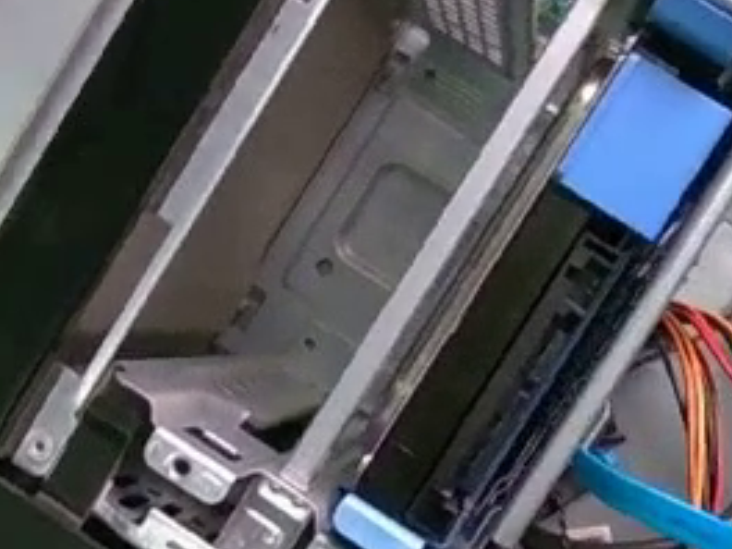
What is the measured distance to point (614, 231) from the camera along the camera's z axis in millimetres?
197

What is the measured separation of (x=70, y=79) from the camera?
14.92 inches

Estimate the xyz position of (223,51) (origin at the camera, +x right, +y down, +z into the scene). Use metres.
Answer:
(-0.024, -0.037, 0.188)

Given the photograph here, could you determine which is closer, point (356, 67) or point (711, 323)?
point (711, 323)

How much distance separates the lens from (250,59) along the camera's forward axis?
0.193 meters

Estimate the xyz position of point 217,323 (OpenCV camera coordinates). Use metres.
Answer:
(-0.045, 0.015, 0.338)

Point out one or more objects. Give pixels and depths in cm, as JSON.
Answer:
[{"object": "disk", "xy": [503, 361], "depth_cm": 19.7}]

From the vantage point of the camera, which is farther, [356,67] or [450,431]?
[356,67]

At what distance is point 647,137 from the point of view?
0.192m

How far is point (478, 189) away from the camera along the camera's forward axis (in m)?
0.199

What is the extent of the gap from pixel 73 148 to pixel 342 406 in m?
0.065

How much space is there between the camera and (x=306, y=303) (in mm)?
356

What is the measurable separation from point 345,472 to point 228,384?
0.215ft

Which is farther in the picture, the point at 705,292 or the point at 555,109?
the point at 705,292

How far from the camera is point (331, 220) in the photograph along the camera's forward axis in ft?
1.171

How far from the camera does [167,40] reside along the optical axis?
0.189m

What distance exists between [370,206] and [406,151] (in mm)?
21

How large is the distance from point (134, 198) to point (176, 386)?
0.049 meters
